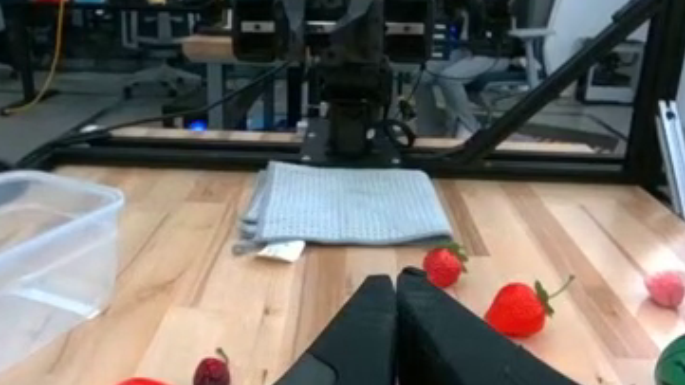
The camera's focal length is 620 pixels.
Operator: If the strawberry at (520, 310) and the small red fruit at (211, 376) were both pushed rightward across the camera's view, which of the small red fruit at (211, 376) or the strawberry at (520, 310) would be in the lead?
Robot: the strawberry
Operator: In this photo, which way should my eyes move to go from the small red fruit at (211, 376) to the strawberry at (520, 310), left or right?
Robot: right
